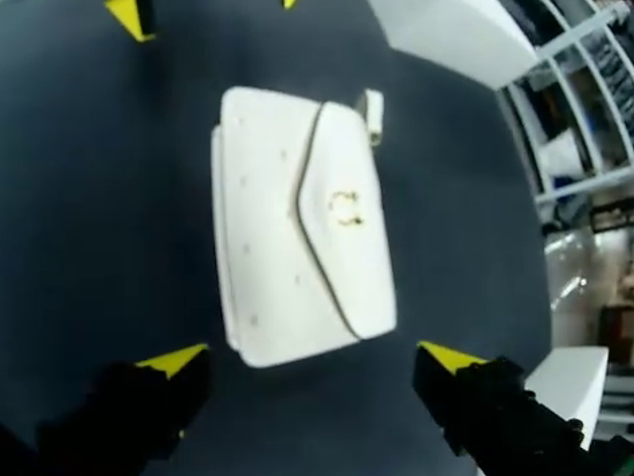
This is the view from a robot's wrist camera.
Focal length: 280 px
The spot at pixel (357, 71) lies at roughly 32.7 centimetres from the camera.
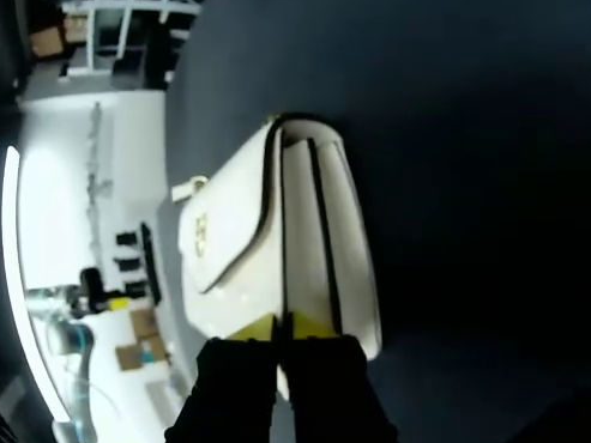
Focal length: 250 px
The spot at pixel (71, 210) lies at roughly 190.2 centimetres from the camera.
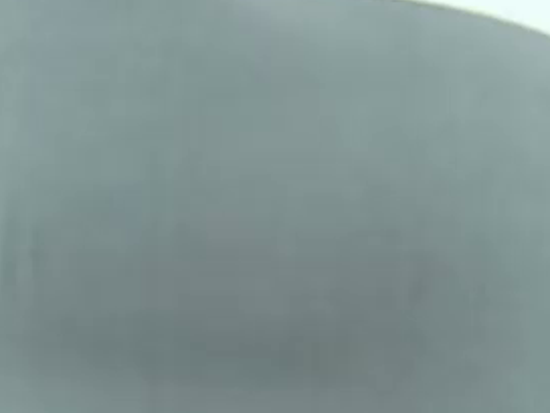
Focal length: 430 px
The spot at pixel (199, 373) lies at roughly 30.7 centimetres from the camera.
